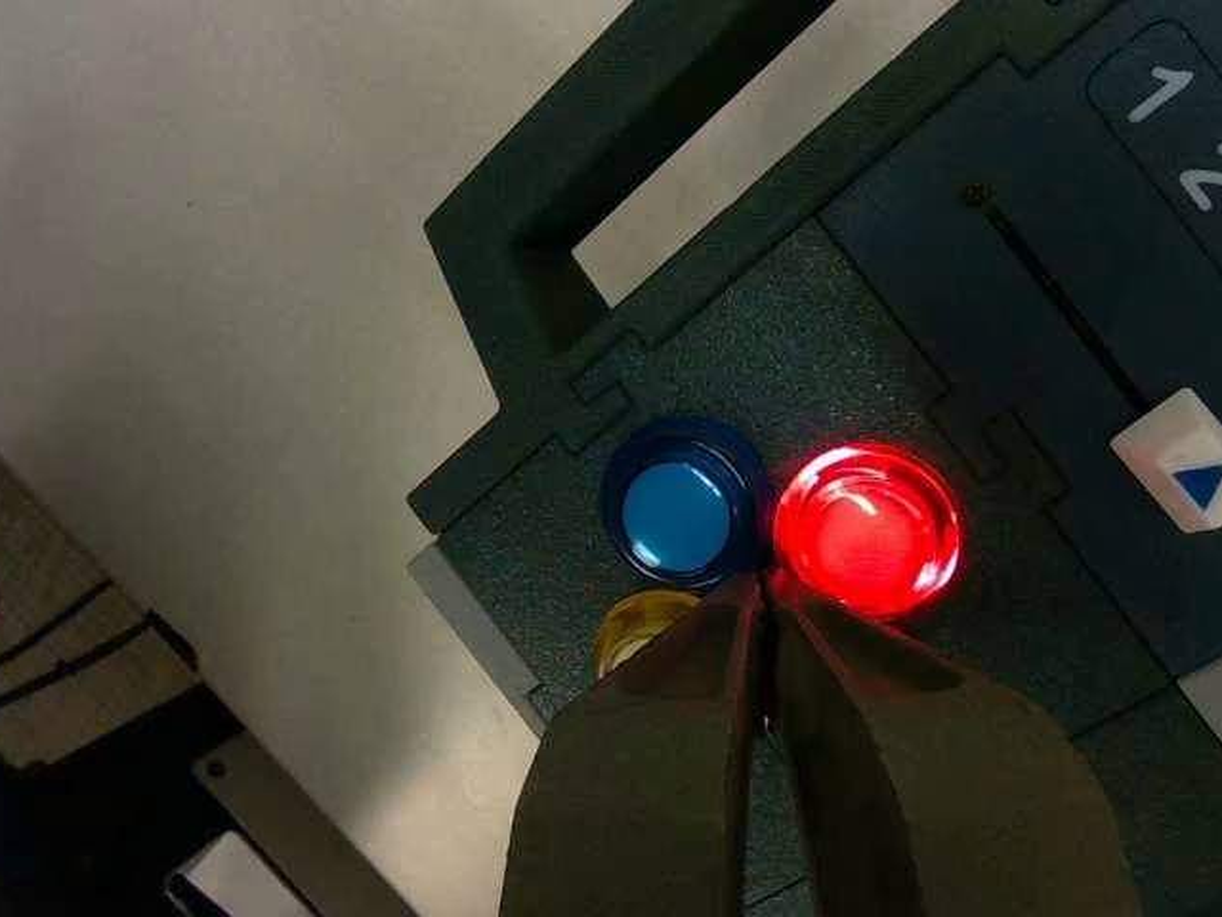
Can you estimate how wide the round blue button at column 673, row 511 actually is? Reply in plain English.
Roughly 0.7 inches.

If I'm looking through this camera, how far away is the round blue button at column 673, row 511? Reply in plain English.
I'd say 5.6 inches.

